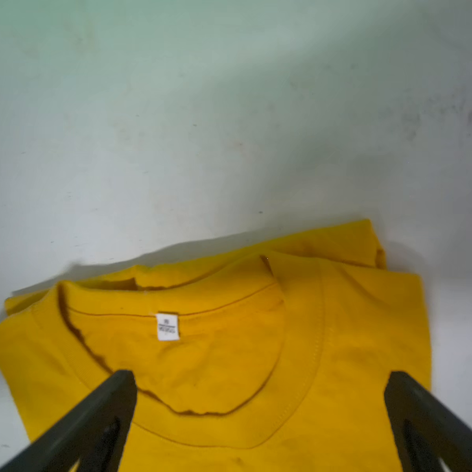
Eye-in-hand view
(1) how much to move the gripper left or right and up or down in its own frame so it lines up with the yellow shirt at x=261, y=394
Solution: 0.4cm right and 5.5cm down
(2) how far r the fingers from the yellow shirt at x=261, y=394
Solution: Approx. 6.5cm
